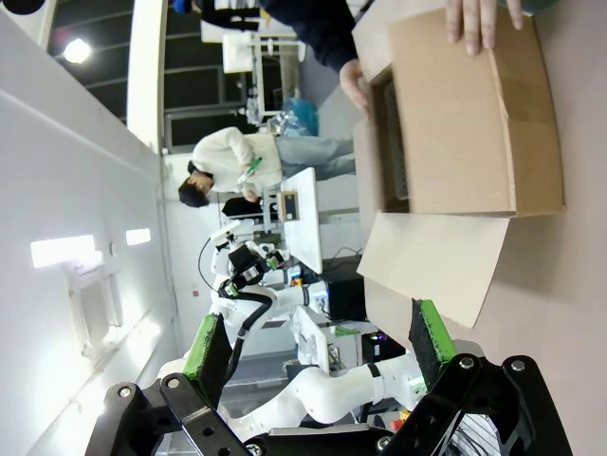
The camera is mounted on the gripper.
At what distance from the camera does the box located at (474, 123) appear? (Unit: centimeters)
34.0 centimeters.
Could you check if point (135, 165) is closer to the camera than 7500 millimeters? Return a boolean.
True
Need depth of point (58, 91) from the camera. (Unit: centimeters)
206.4 centimeters.
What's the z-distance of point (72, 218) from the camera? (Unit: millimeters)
2361 millimeters.
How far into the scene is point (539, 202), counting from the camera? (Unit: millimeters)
331 millimeters.
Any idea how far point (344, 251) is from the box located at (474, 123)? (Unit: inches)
116.8 inches.
